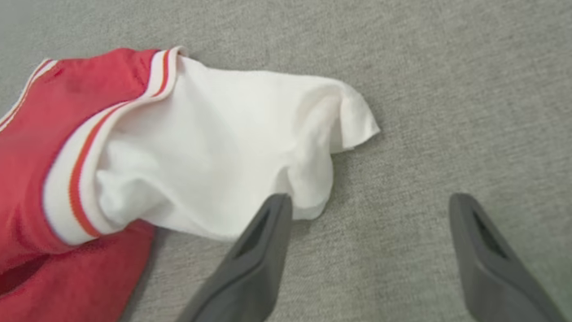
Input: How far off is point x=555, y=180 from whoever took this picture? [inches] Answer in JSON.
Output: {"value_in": 4.6}
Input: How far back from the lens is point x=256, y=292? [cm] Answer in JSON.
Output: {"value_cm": 8.6}
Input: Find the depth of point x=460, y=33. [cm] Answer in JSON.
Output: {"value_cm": 15.3}
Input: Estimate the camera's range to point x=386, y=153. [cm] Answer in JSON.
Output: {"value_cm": 14.9}
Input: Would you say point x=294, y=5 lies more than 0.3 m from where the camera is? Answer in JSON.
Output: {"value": false}
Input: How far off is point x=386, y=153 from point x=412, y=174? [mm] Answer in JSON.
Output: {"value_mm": 14}
